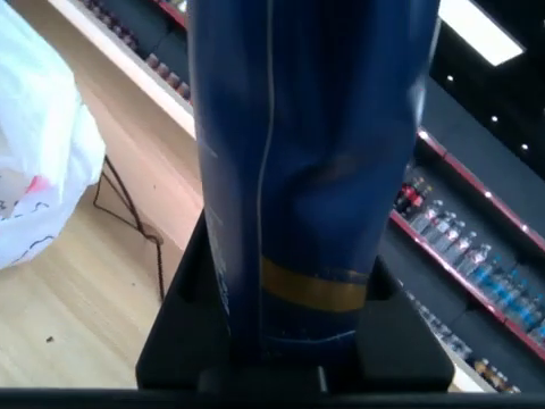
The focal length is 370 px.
Comparing the spot at 181,194 with the spot at 504,94, the nearer to the camera is the spot at 181,194.
Comparing the spot at 154,182 with the spot at 116,235, the nearer to the camera is the spot at 116,235.
Comparing the spot at 242,385 with the spot at 488,348, the nearer to the camera is the spot at 242,385.
The camera sees the spot at 457,248 at a depth of 188.2 cm.
As the crow flies, the spot at 242,385 to the spot at 181,194 is 53.7 cm.
Measured in 3D, the distance from the spot at 116,235 to the spot at 504,94 is 212.1 cm.
